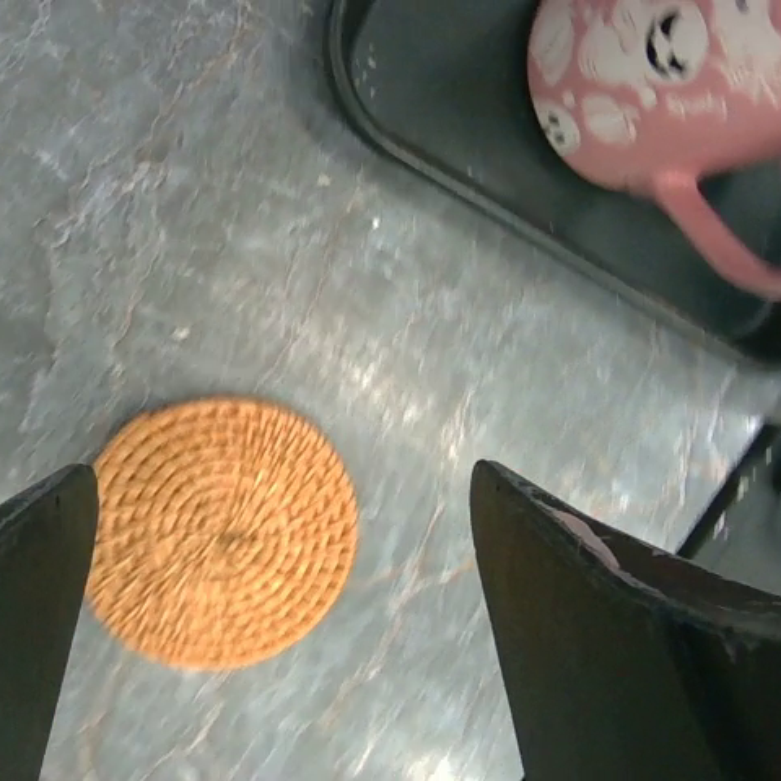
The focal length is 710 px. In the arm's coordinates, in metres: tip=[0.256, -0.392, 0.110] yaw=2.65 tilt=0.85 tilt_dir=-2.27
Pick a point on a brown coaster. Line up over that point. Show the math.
Brown coaster: pixel (223, 560)
Going straight down, the gripper lands at: (219, 432)
Gap right in the image ≈ 0.001 m
Gap up in the image ≈ -0.045 m
Image right, in the arm's axes = (cos(yaw), sin(yaw)) = (cos(2.65), sin(2.65)) = (-0.882, 0.472)
Image up, in the arm's axes = (-sin(yaw), cos(yaw)) = (-0.472, -0.882)
Move = gap right × image right + gap up × image up = 0.001 × (-0.882, 0.472) + (-0.045) × (-0.472, -0.882) = (0.020, 0.040) m
Goal = tip + move = (0.256, -0.392) + (0.020, 0.040) = (0.276, -0.352) m
Length of the move = √(0.020² + 0.040²) = 0.045 m
Lined up before moving (within 0.02 m)? 0.045 ≥ 0.02, so no
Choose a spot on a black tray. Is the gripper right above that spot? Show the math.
Black tray: pixel (423, 57)
Going straight down, the gripper lands at: (219, 432)
Gap right in the image ≈ 0.074 m
Gap up in the image ≈ 0.133 m
Image right, in the arm's axes = (cos(yaw), sin(yaw)) = (cos(2.65), sin(2.65)) = (-0.882, 0.472)
Image up, in the arm's axes = (-sin(yaw), cos(yaw)) = (-0.472, -0.882)
Move = gap right × image right + gap up × image up = 0.074 × (-0.882, 0.472) + 0.133 × (-0.472, -0.882) = (-0.128, -0.082) m
Goal = tip + move = (0.256, -0.392) + (-0.128, -0.082) = (0.128, -0.474) m
Length of the move = √((-0.128)² + (-0.082)²) = 0.152 m
Lined up (within 0.02 m)? 0.152 ≥ 0.02, so no
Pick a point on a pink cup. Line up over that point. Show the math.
Pink cup: pixel (687, 88)
Going straight down, the gripper lands at: (219, 432)
Gap right in the image ≈ 0.125 m
Gap up in the image ≈ 0.102 m
Image right, in the arm's axes = (cos(yaw), sin(yaw)) = (cos(2.65), sin(2.65)) = (-0.882, 0.472)
Image up, in the arm's axes = (-sin(yaw), cos(yaw)) = (-0.472, -0.882)
Move = gap right × image right + gap up × image up = 0.125 × (-0.882, 0.472) + 0.102 × (-0.472, -0.882) = (-0.158, -0.031) m
Goal = tip + move = (0.256, -0.392) + (-0.158, -0.031) = (0.098, -0.423) m
Length of the move = √((-0.158)² + (-0.031)²) = 0.161 m
Lined up before moving (within 0.02 m)? 0.161 ≥ 0.02, so no
